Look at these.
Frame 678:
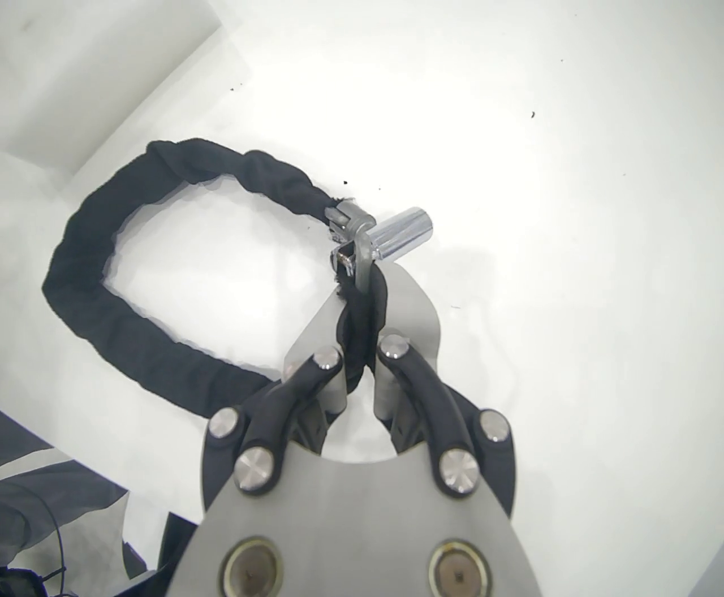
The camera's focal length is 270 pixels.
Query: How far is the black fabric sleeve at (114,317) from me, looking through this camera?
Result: 0.177 m.
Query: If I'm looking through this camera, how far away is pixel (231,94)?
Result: 0.181 m.
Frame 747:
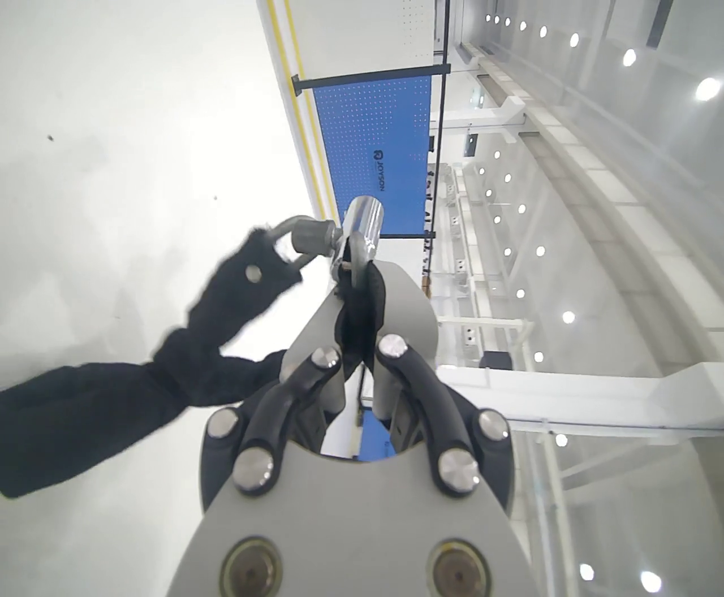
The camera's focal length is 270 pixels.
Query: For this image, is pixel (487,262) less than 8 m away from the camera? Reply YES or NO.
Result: YES.
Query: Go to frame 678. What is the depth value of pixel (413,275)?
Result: 0.185 m.
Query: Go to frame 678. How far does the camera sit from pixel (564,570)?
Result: 0.191 m.
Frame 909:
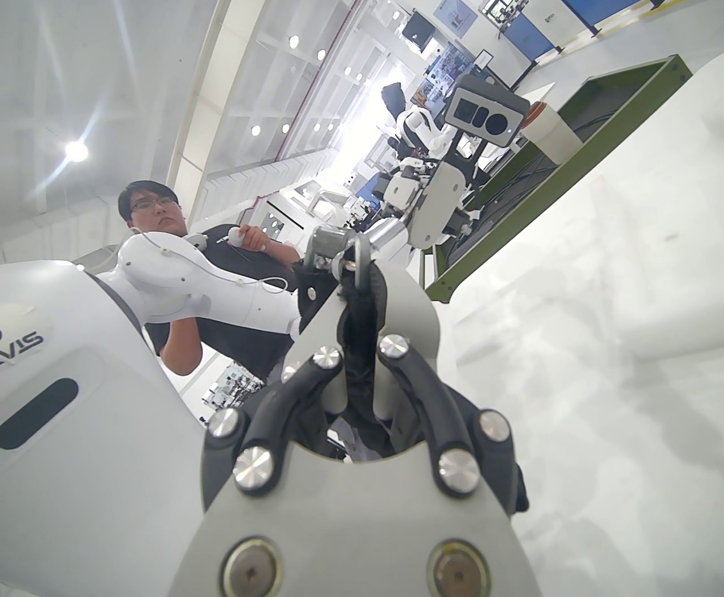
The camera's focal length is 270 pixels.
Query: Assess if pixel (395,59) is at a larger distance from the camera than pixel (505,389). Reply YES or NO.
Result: YES.
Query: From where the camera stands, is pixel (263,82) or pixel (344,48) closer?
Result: Pixel (263,82).
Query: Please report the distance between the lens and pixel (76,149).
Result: 3.336 m.
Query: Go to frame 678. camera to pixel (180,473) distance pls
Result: 0.192 m.
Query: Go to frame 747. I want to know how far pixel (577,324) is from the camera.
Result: 4.347 m.
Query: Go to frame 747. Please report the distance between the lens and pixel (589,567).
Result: 3.300 m.
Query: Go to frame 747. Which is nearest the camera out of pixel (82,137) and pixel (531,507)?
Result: Pixel (82,137).
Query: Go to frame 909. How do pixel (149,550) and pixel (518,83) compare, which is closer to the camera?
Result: Pixel (149,550).
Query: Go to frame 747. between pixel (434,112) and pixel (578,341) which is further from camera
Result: Pixel (578,341).
